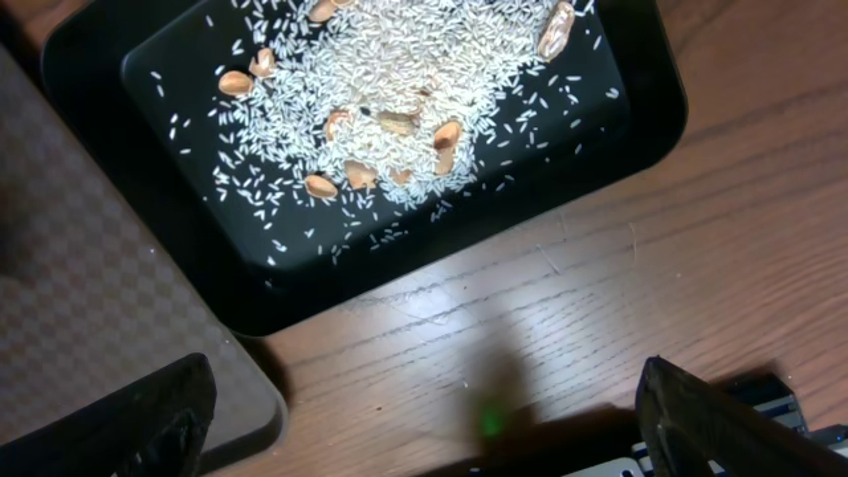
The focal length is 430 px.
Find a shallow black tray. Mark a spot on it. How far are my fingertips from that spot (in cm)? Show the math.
Where the fingertips would meet: pixel (419, 394), depth ≈ 9.5 cm
Shallow black tray: pixel (641, 126), depth ≈ 22.2 cm
Ahead = object depth - fingertip depth = 22.2 - 9.5 = 12.7 cm
Right of the fingertips ≈ 11.6 cm
Down from the fingertips ≈ -9.2 cm
Distance = √(ahead² + right² + down²) = √(12.7² + 11.6² + (-9.2)²) = 19.5 cm
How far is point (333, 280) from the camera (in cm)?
27.1
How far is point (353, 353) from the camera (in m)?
0.303
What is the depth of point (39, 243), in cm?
29.0
